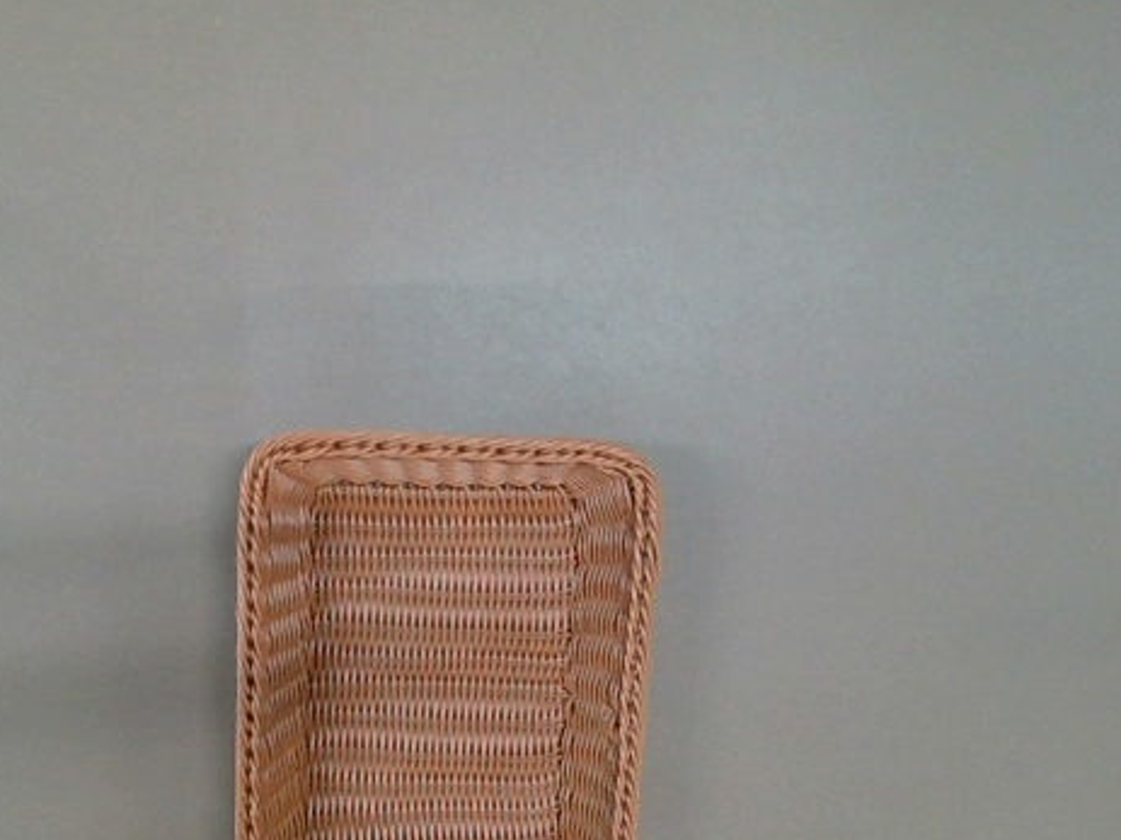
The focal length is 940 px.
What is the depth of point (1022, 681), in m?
0.62
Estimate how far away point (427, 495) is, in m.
0.59
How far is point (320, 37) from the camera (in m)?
0.55
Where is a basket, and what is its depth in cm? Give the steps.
Position in the image: (446, 594)
Edges: (240, 704), (642, 711)
Span in pixels = sqrt((642 - 240)**2 + (711 - 704)**2) = 402 px
True span ~ 23.8 cm
Distance from the camera = focal length * true span / span in pixels = 940 * 23.8 / 402 = 55.7 cm
